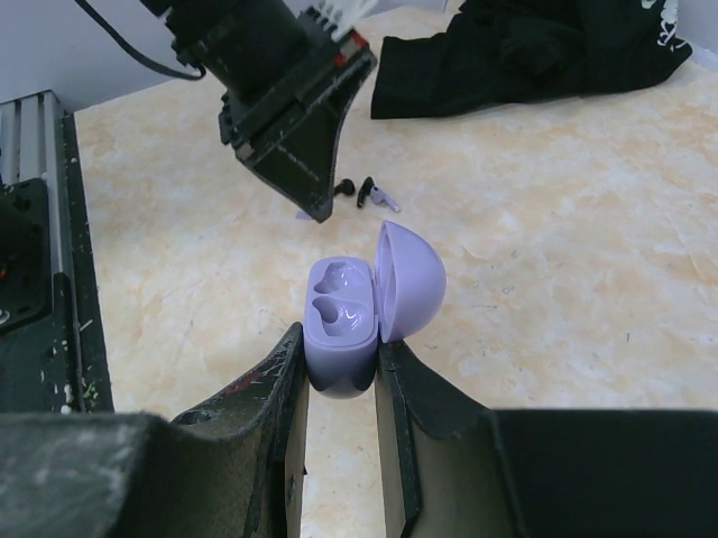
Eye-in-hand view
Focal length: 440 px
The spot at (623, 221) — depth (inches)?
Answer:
Roughly 15 inches from the viewpoint.
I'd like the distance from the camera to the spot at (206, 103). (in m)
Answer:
0.56 metres from the camera.
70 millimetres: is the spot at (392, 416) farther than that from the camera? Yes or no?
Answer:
yes
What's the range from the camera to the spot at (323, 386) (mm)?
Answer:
The camera is 121 millimetres from the spot at (323, 386).
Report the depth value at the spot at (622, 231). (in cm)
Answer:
That's 38 centimetres.
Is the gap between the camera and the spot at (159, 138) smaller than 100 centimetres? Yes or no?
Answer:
yes
